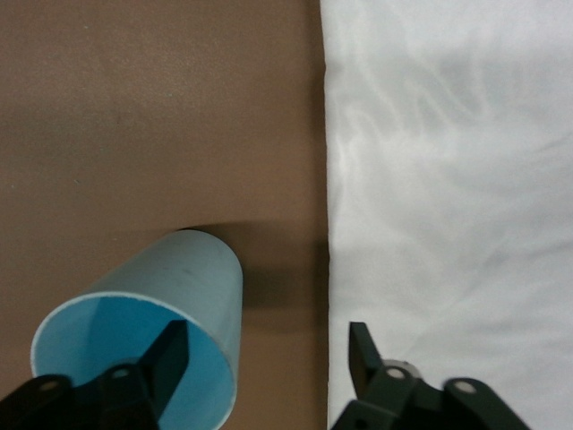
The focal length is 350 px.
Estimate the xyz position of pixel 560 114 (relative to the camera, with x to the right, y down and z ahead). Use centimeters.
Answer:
(12.5, -4.9, 16.0)

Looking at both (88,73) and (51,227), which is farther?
(51,227)

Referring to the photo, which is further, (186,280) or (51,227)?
(51,227)

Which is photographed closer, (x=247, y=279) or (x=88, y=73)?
(x=88, y=73)

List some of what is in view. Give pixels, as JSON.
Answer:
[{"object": "blue cup", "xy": [153, 332]}]

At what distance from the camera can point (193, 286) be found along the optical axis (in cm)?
13.5

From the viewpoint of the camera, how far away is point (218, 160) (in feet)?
0.594

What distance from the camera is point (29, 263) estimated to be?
0.207m

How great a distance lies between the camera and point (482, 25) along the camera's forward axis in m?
0.148

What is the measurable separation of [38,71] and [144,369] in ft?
0.501

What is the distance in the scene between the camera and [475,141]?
0.165m

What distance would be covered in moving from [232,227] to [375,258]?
0.080 meters

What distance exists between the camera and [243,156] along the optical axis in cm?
18.0

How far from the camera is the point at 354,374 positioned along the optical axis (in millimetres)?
141

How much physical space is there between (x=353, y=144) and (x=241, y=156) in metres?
0.057

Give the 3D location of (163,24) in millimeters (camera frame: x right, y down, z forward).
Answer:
(-58, -90, 159)

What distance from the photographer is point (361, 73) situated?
0.505ft

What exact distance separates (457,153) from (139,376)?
163mm
